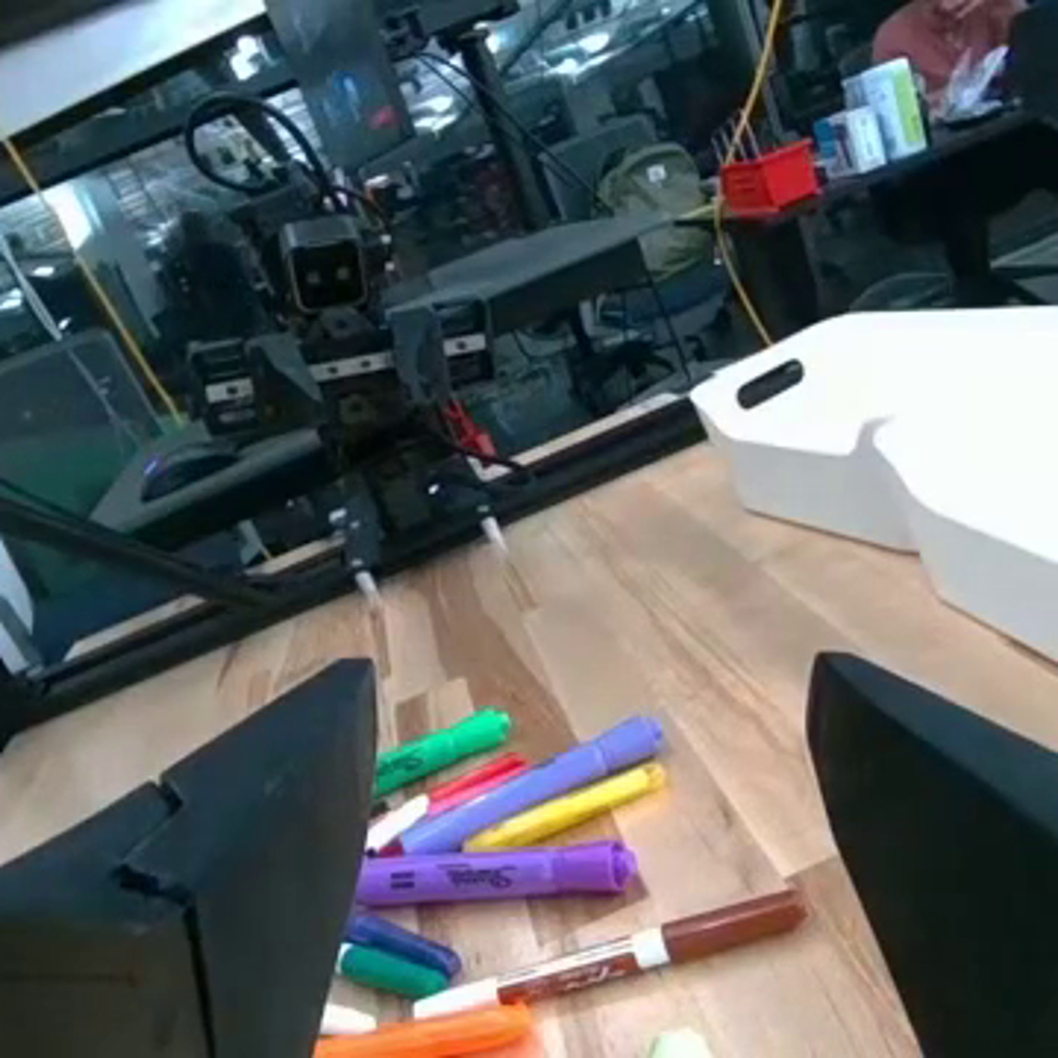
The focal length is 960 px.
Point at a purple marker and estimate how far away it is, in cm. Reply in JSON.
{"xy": [624, 747], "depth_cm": 40.6}
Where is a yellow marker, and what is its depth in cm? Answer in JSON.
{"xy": [571, 809], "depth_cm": 38.9}
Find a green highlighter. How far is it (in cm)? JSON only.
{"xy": [480, 733], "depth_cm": 46.6}
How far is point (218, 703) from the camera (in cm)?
64.4
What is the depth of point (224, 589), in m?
0.76
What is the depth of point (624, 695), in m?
0.46
